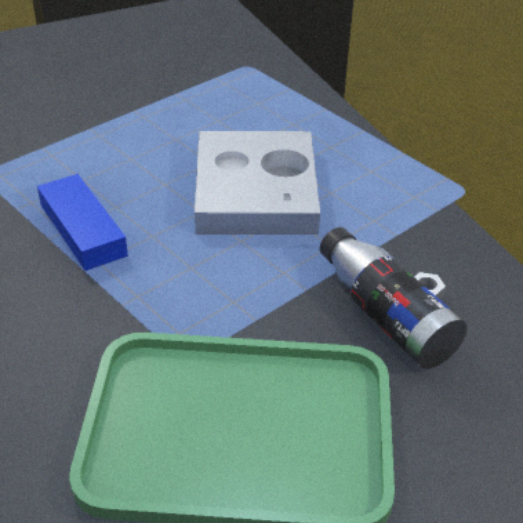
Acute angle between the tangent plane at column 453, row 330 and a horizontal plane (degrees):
90
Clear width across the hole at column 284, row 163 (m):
0.046
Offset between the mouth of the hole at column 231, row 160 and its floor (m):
0.006
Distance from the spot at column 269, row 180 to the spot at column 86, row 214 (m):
0.171
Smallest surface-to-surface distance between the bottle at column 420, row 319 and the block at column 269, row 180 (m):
0.039
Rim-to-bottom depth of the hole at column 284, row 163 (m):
0.019
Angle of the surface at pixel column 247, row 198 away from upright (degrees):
90
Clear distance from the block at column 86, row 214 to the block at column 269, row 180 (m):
0.066
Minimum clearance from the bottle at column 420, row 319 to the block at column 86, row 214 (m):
0.167
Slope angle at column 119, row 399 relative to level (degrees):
0
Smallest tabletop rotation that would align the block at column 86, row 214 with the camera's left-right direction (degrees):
59
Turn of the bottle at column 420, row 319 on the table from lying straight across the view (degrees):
58
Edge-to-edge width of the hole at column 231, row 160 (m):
0.033
